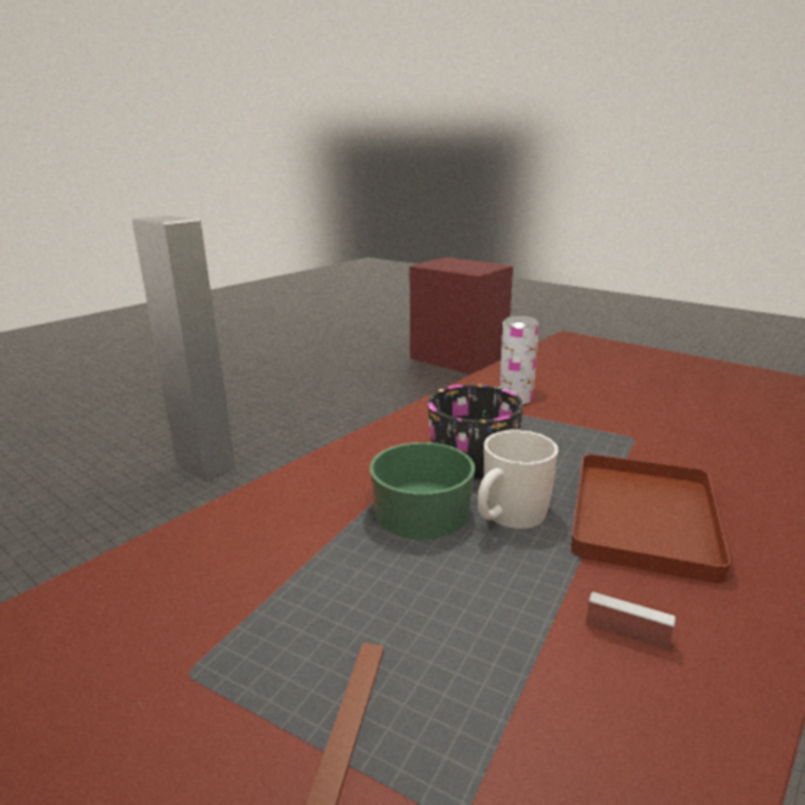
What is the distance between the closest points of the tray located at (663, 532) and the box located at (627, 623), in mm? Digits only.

79

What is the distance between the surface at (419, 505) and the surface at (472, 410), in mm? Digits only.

239

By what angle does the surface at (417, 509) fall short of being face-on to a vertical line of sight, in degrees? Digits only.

86

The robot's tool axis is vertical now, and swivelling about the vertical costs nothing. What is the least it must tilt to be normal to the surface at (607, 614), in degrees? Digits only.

89

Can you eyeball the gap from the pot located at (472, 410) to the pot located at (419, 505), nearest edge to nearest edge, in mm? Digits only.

21

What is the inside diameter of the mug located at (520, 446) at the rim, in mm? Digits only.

73

